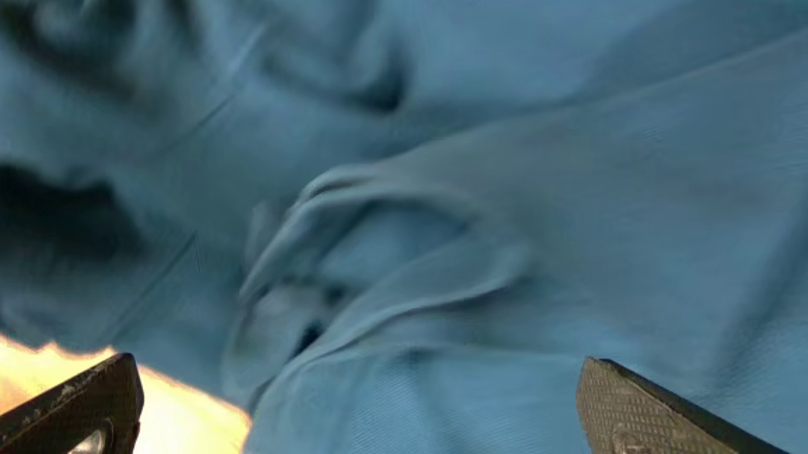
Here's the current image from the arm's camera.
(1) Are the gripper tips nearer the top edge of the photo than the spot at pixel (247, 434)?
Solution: Yes.
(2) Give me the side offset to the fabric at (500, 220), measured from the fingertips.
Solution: Around 4.7 centimeters right.
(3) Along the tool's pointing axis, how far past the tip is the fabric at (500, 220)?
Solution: 7.6 centimeters in the pointing direction.
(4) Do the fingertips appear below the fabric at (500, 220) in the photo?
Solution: Yes.
